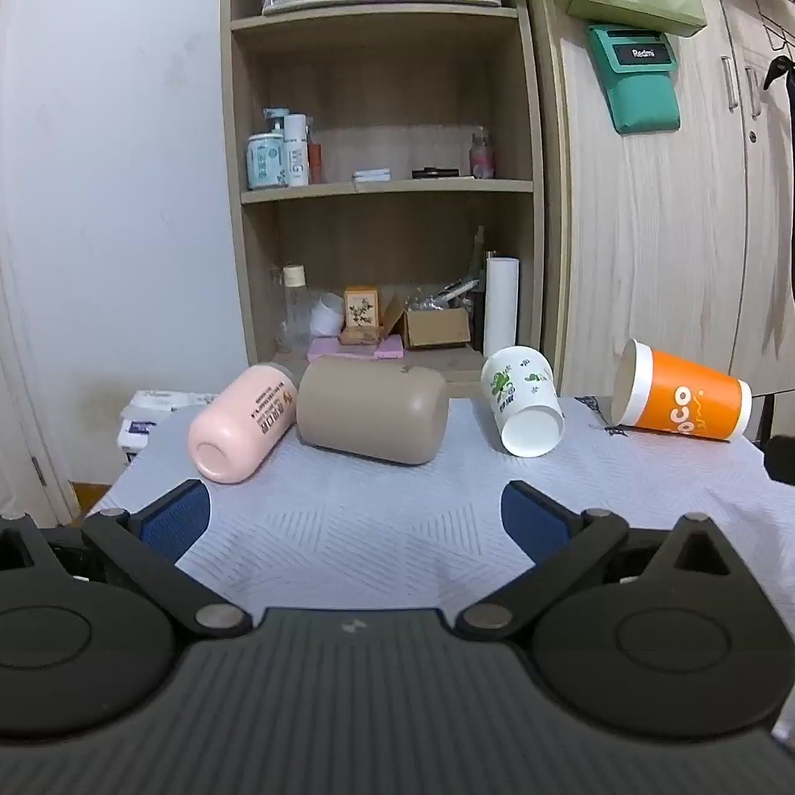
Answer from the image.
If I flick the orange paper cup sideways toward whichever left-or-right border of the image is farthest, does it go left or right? left
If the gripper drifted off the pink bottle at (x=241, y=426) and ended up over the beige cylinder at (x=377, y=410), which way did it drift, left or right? right
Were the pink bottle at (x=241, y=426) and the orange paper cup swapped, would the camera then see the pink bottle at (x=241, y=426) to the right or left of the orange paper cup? right
